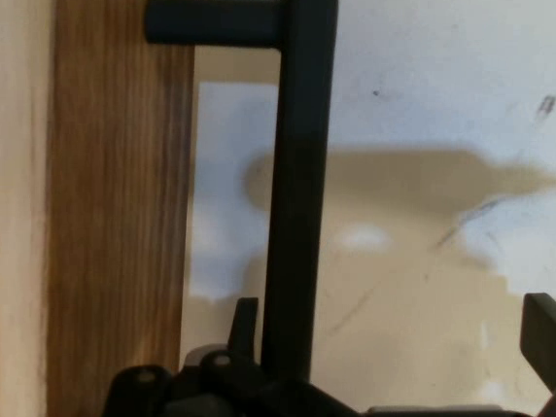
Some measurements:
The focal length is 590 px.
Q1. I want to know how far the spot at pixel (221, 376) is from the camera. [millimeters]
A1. Roughly 120 millimeters

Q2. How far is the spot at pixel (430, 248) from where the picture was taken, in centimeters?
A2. Roughly 22.8 centimeters

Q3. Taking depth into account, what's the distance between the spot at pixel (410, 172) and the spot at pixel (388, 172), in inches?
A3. Roughly 0.3 inches

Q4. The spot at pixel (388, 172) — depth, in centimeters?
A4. Roughly 22.9 centimeters

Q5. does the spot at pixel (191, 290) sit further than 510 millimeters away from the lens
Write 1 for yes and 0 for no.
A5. 0

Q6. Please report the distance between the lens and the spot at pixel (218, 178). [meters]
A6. Roughly 0.240 meters

